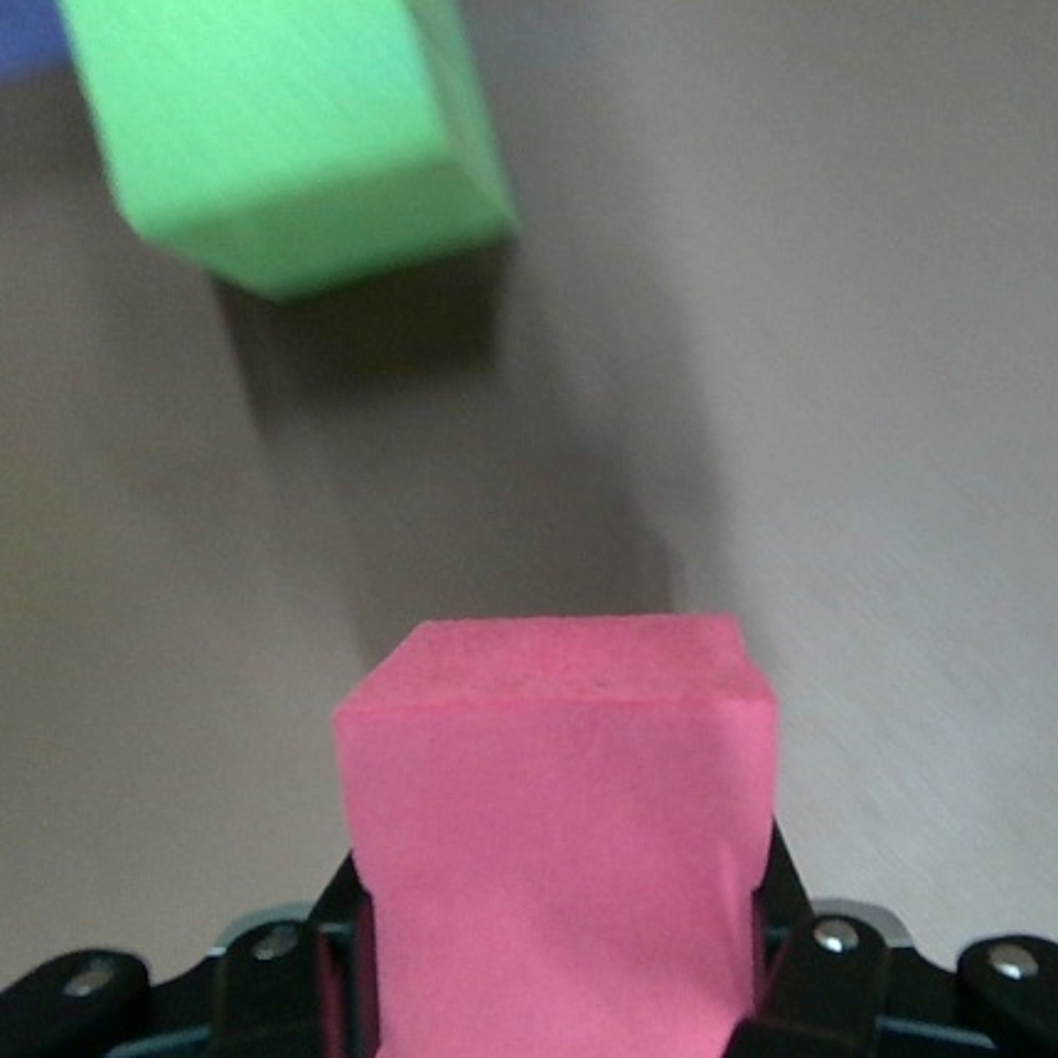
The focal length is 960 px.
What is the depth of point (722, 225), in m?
0.218
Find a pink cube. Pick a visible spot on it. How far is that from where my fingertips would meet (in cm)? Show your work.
Where the fingertips would meet: pixel (575, 842), depth ≈ 16.4 cm
Pink cube: pixel (559, 781), depth ≈ 12.1 cm
Forward = object depth - fingertip depth = 12.1 - 16.4 = -4.3 cm
Right of the fingertips ≈ 0.1 cm
Down from the fingertips ≈ -2.3 cm
Distance = sqrt(forward^2 + right^2 + down^2) = sqrt((-4.3)^2 + 0.1^2 + (-2.3)^2) = 4.9 cm
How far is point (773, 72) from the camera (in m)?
0.217
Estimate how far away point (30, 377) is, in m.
0.223
